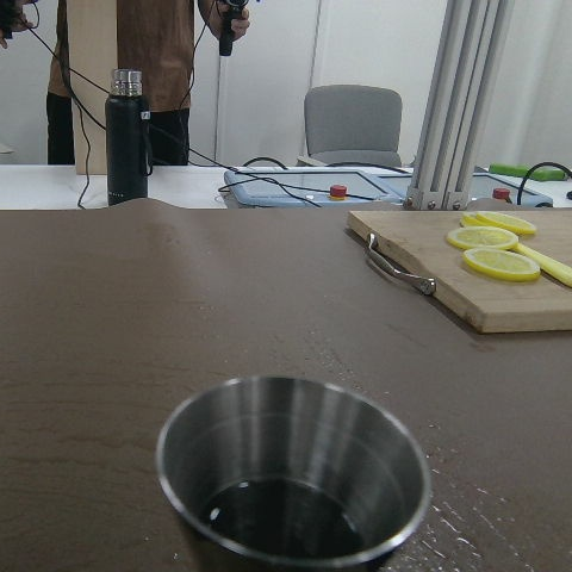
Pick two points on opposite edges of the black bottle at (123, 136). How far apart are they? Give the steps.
Physical size ≈ 6.8 cm
Edge pixels: (106, 137), (146, 136)
Apparent size = √((146 − 106)² + (137 − 136)²) = 40 px
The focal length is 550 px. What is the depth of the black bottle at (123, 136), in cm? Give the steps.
Depth = focal length × physical size / apparent size = 550 × 6.8 / 40 = 93.5 cm
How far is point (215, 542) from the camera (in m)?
0.10
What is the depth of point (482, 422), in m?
0.30
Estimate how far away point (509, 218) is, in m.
0.56
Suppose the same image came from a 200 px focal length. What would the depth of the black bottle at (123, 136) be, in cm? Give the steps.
Depth = focal length × physical size / apparent size = 200 × 6.8 / 40 = 34.0 cm
